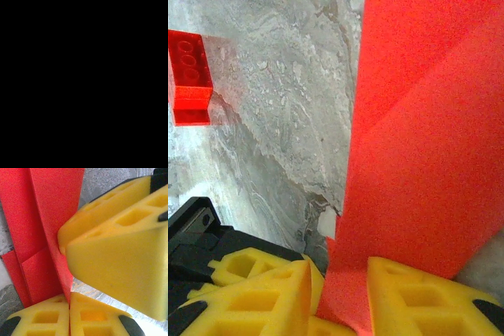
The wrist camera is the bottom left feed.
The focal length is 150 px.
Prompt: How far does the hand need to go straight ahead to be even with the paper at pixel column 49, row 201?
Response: 17 mm

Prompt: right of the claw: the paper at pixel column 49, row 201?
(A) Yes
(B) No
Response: (B)

